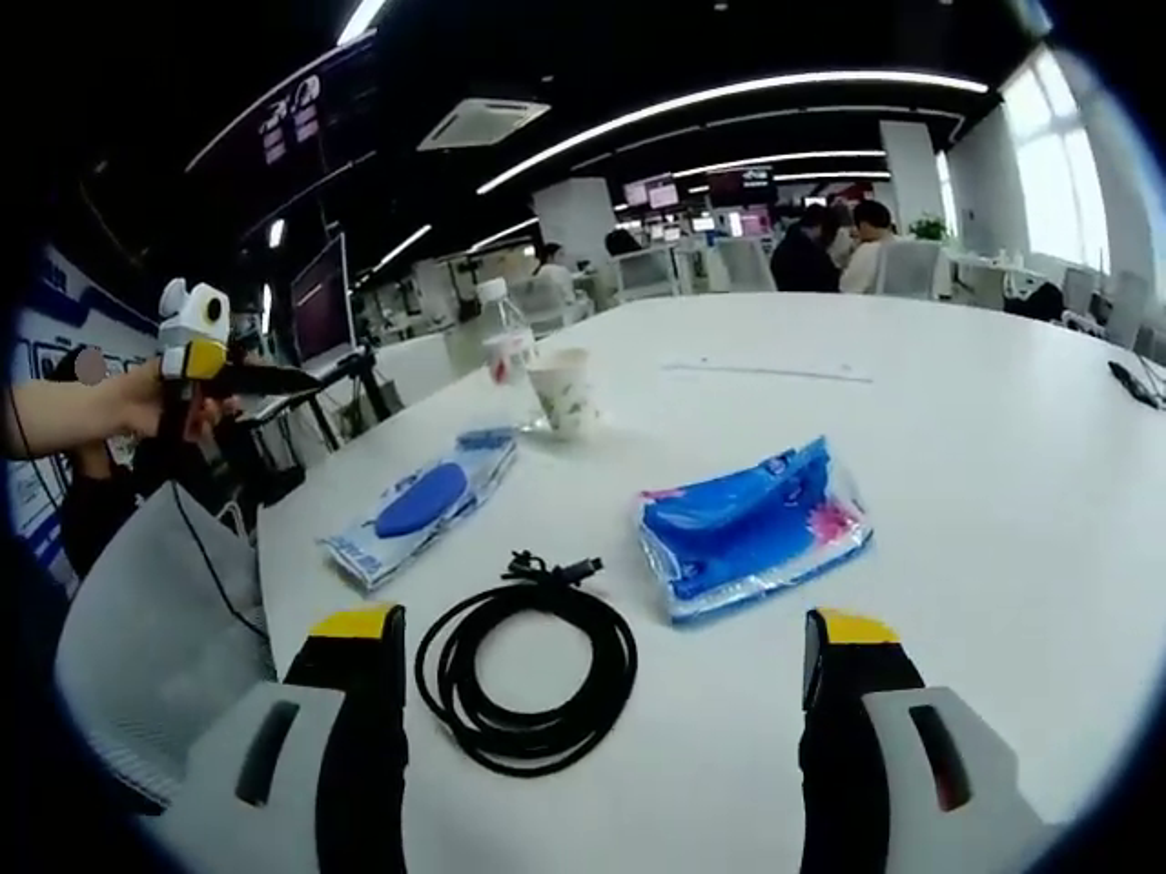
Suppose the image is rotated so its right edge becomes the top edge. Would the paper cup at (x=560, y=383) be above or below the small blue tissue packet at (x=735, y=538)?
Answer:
below
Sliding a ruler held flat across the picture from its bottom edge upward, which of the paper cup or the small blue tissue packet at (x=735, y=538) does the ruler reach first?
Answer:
the small blue tissue packet
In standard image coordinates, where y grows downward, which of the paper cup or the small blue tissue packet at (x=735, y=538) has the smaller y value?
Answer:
the paper cup
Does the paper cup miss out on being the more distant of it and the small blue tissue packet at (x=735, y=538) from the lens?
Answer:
no
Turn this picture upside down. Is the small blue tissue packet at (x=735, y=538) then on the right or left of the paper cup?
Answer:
left
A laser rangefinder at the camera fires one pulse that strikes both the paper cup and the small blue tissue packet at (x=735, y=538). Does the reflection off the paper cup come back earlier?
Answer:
no
